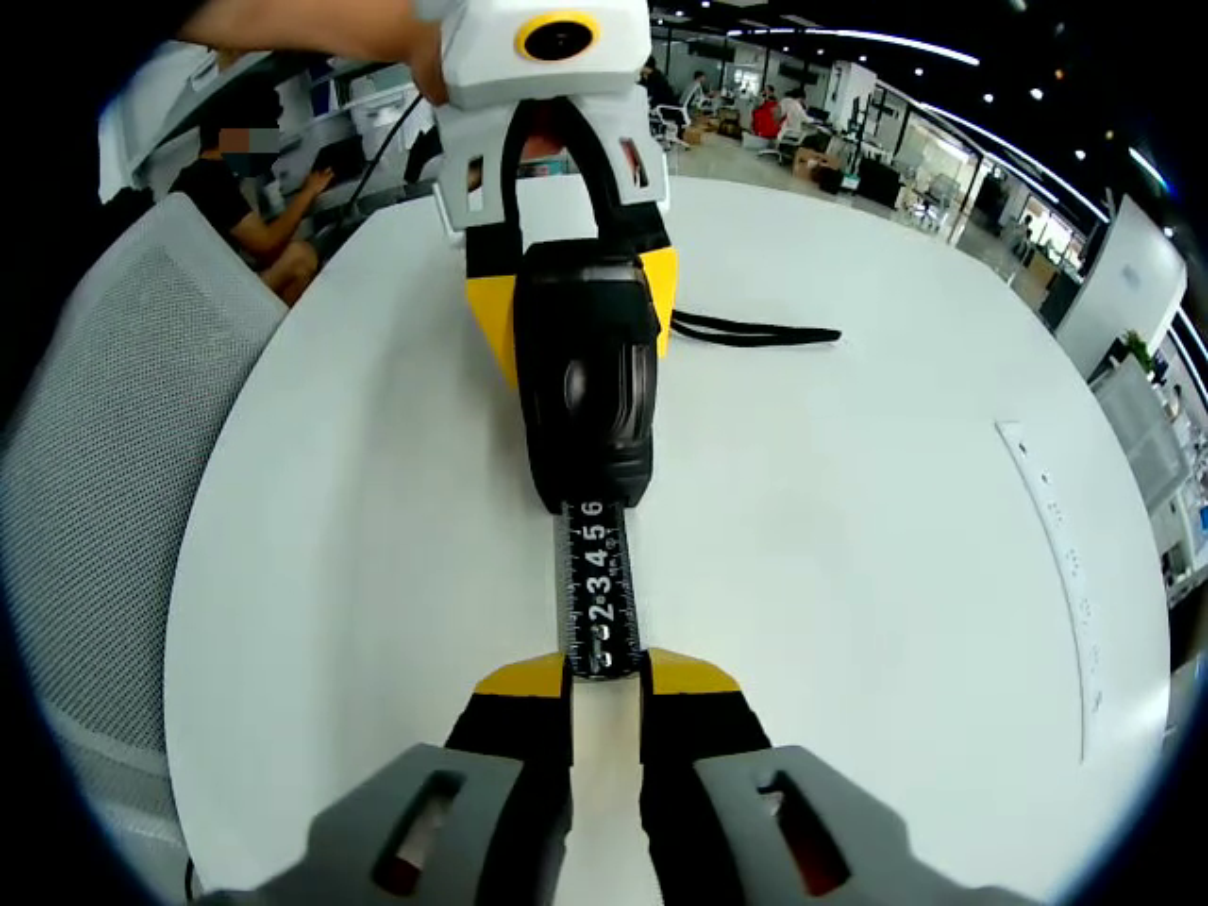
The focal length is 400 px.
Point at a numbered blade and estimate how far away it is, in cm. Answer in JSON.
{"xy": [601, 642], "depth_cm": 11.6}
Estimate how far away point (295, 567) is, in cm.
13.5
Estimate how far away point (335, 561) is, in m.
0.139
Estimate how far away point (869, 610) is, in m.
0.134
